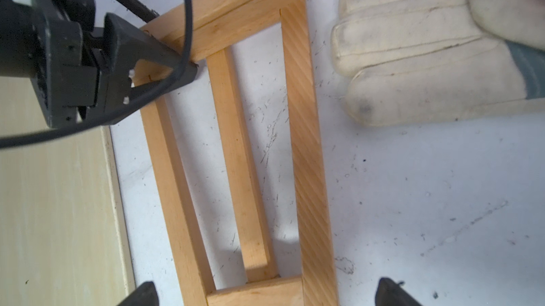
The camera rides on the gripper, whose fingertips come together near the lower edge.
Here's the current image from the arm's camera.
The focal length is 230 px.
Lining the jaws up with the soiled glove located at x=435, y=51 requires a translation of 0.107m to the right and 0.082m up.
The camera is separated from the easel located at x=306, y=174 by 0.143m.
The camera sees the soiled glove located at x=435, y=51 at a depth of 0.144m.
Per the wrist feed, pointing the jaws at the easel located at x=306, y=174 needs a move up.
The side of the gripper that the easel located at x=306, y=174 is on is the right.
